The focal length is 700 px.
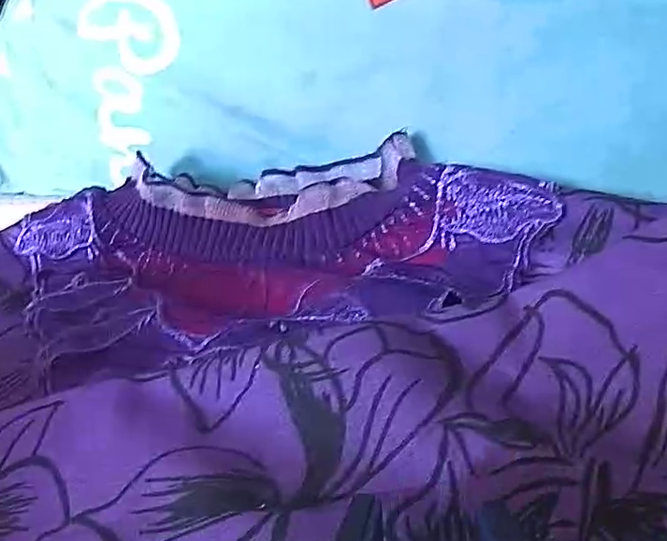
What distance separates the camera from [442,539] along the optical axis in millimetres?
175

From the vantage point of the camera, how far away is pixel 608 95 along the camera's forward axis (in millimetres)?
299

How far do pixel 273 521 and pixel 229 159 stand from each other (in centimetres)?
25.1

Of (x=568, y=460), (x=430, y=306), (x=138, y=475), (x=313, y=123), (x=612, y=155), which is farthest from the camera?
(x=313, y=123)

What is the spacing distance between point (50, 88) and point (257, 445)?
335 millimetres

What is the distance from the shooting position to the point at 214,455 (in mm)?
213

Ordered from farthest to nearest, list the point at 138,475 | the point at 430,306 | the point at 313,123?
the point at 313,123, the point at 430,306, the point at 138,475

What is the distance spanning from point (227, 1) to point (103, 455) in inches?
10.35

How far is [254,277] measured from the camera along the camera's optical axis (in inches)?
12.45

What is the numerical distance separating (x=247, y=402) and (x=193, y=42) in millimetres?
243

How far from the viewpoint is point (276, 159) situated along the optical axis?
382 mm

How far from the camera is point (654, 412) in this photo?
183 millimetres

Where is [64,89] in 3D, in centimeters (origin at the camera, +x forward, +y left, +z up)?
(43.6, 18.3, 12.4)

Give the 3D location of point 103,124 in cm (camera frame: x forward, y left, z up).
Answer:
(42.9, 15.0, 9.6)

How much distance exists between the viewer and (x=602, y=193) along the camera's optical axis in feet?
0.937

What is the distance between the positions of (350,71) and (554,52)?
0.342 feet

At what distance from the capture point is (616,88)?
297 mm

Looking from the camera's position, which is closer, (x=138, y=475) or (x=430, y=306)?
(x=138, y=475)

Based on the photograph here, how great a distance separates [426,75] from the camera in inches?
13.22

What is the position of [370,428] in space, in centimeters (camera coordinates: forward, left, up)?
(21.0, -1.1, -4.8)

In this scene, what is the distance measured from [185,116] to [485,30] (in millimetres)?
180

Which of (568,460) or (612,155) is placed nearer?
(568,460)
